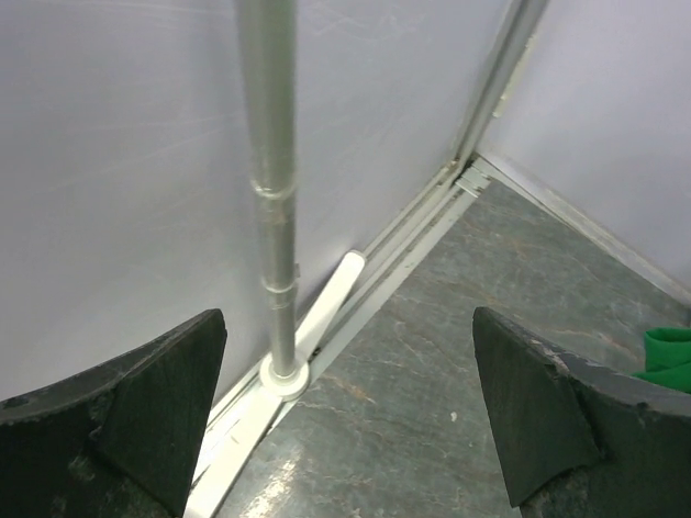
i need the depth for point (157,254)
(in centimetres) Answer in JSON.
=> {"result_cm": 25.8}
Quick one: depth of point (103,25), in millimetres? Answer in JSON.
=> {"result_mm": 149}
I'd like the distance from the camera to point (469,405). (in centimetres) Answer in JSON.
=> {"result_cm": 50.0}
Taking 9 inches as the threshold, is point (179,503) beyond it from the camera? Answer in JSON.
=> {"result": false}
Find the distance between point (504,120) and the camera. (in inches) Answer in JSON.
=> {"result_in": 23.8}
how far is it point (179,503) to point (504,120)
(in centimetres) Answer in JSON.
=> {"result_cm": 62.2}
